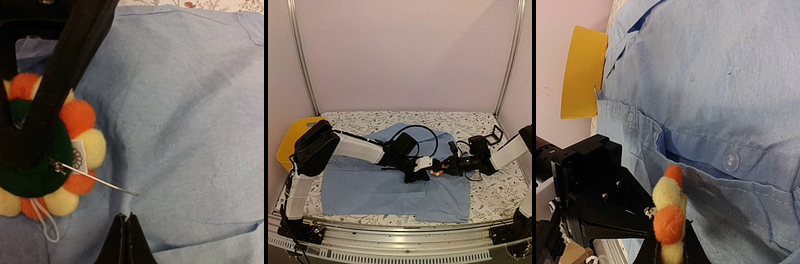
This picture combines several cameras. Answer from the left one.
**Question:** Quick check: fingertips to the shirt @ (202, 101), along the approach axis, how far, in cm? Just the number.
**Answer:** 4.9

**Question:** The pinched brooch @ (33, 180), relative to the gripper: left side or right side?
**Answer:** left

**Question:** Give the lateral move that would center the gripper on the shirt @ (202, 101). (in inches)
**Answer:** right: 1.9

